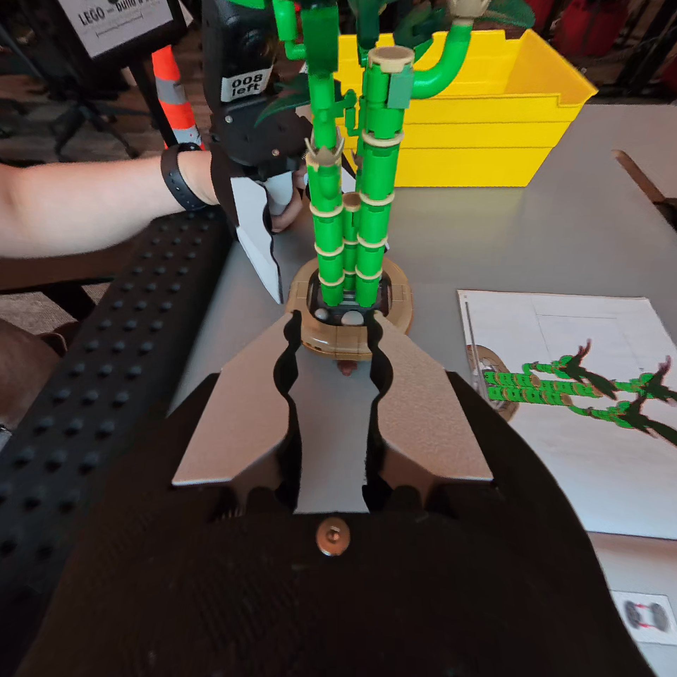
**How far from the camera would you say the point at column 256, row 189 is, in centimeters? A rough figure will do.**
Roughly 22 centimeters from the viewpoint.

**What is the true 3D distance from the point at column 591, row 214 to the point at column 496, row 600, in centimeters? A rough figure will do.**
Close to 45 centimeters.

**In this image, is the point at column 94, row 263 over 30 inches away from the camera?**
No.

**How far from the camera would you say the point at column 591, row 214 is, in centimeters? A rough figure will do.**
I'd say 34 centimeters.

